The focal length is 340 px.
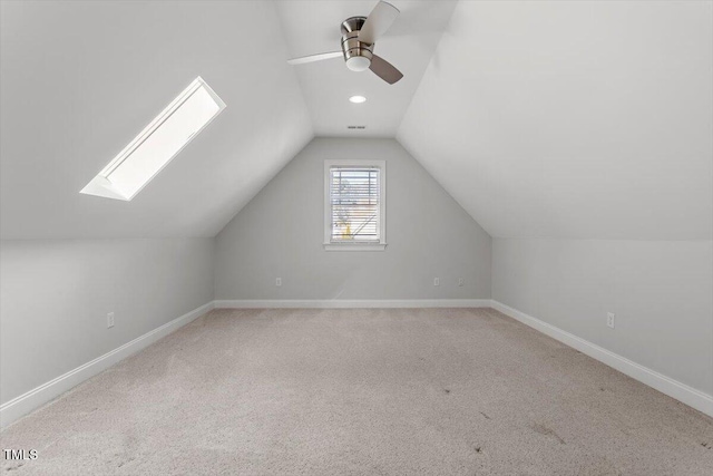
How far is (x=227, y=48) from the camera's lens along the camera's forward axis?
1953 mm

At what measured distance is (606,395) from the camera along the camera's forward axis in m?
2.15

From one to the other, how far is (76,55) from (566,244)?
3673mm

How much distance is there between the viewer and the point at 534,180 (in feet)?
9.17

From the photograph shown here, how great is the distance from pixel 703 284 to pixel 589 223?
32.6 inches

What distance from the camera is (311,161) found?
15.4 feet

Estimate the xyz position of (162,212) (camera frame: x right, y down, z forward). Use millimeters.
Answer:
(-1675, -221, 2943)

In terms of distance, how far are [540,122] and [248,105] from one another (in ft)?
6.81

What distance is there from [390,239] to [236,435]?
3.35 m

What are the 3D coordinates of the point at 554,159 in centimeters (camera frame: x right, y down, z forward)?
(139, -55, 239)

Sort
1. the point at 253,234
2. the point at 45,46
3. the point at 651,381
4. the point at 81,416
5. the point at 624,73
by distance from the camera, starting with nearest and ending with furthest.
the point at 45,46, the point at 624,73, the point at 81,416, the point at 651,381, the point at 253,234

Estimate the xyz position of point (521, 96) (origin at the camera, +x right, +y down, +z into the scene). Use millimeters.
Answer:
(1042, -891, 2152)

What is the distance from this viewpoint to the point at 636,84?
1534 millimetres

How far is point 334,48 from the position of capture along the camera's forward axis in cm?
250

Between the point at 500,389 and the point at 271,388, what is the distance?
1.50m

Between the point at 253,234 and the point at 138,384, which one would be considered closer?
the point at 138,384

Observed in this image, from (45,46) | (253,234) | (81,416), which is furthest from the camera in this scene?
(253,234)

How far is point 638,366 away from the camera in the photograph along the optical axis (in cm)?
239

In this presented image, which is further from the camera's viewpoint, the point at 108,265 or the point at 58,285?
the point at 108,265

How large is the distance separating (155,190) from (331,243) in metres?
2.45

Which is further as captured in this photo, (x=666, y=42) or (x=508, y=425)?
(x=508, y=425)

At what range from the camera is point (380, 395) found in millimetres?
2152

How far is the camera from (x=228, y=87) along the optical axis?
226 centimetres
